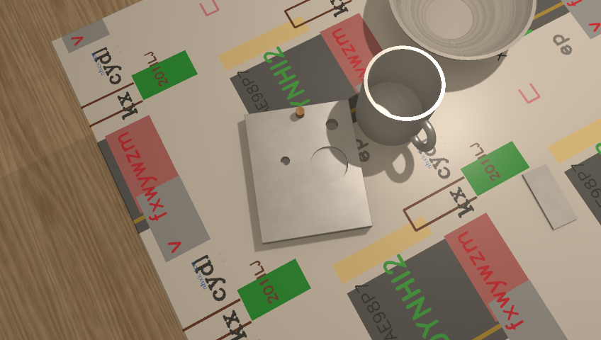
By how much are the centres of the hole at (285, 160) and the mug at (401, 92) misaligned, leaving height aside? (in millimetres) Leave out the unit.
149
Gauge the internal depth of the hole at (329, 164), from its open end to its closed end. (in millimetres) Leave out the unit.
4
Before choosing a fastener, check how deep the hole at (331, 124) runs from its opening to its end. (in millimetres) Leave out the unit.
14
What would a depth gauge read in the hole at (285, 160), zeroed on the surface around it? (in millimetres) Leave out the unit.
11
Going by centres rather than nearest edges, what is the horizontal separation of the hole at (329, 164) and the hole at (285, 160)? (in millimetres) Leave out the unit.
53
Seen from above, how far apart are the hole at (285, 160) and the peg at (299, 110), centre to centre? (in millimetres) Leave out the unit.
62
